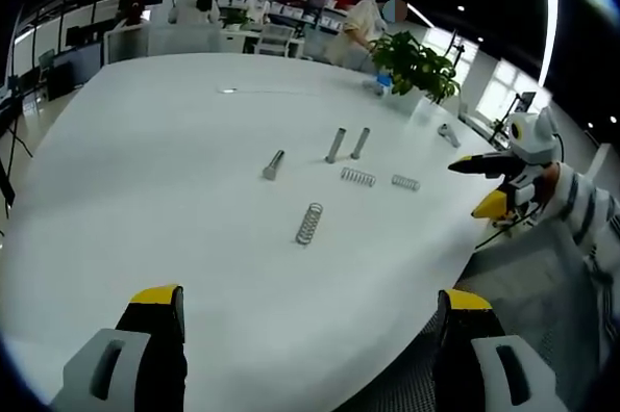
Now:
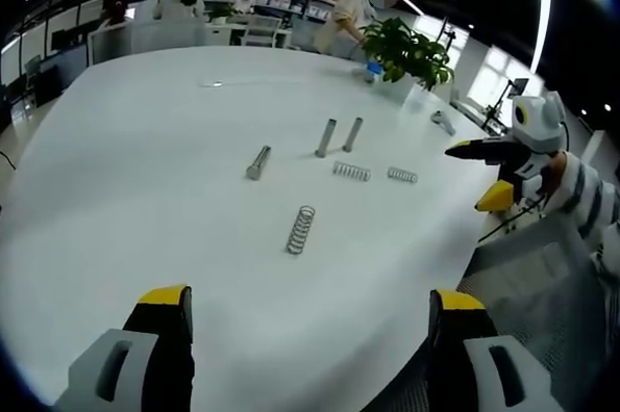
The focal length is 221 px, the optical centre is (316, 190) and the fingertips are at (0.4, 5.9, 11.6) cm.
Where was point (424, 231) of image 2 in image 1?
[428, 237]
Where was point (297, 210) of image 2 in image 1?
[307, 208]
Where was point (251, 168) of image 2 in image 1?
[267, 168]
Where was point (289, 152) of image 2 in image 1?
[300, 157]
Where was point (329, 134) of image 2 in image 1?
[339, 142]
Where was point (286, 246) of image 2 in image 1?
[295, 236]
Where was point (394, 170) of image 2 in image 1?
[398, 177]
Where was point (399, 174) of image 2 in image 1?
[402, 181]
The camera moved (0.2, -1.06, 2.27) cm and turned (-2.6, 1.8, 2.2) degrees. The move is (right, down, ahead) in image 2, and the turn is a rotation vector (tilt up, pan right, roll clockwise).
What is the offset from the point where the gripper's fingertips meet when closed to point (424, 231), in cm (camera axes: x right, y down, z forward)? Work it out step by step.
In image 1: (428, 237)
Lens distortion: too large to triangulate
Depth ≈ 26.7 cm
Right of the camera ≈ 14.4 cm
Down from the camera ≈ 5.6 cm
From the fingertips = (right, down, depth) − fingertips = (14.4, 5.6, 26.7) − (0.4, 5.9, 11.6) = (14.0, -0.3, 15.1) cm
Between the fingers? no
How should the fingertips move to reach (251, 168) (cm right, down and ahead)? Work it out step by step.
In image 1: (267, 168)
Lens distortion: small
Without the rotation = (267, 168) rotated by (2.6, -1.8, -2.2) degrees = (258, 160)
Parallax in y = 160 − 168 = -8 px, too small to triangulate
Depth ≈ 24.2 cm
Right of the camera ≈ -7.4 cm
Down from the camera ≈ -2.5 cm
From the fingertips = (right, down, depth) − fingertips = (-7.4, -2.5, 24.2) − (0.4, 5.9, 11.6) = (-7.8, -8.4, 12.6) cm
Between the fingers? no
